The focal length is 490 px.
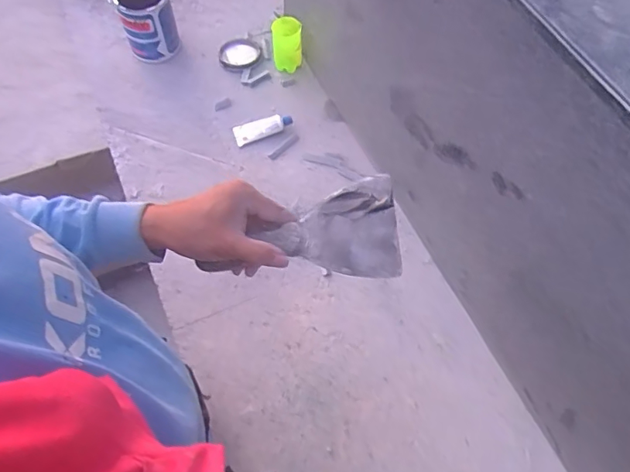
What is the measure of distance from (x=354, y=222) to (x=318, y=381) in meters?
0.34

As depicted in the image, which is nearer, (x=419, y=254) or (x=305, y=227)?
(x=305, y=227)

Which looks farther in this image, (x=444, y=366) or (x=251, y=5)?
(x=251, y=5)

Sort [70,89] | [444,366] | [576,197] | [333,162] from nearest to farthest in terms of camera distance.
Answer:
1. [576,197]
2. [444,366]
3. [333,162]
4. [70,89]

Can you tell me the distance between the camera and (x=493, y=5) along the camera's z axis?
479mm

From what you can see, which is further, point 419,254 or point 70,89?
point 70,89

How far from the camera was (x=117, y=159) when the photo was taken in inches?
35.87

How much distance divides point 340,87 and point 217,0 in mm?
443

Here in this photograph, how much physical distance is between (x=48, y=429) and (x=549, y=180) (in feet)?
1.57

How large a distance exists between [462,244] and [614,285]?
25.4cm

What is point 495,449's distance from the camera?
66.0 centimetres

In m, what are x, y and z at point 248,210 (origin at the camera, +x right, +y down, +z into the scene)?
(-0.062, -0.024, 0.461)

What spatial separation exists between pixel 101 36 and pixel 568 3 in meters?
0.95

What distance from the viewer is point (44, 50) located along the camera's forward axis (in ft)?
6.33

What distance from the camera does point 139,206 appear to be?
0.45 metres

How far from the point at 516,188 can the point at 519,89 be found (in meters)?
0.11

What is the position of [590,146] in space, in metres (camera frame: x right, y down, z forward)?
(0.244, -0.079, 0.433)

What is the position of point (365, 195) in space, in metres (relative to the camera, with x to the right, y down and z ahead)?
(0.047, -0.038, 0.457)

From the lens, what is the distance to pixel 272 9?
108.9 centimetres

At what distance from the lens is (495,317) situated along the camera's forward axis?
2.258ft

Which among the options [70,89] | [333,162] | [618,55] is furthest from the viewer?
[70,89]

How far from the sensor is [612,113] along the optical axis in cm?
40.4

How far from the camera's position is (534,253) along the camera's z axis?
561mm
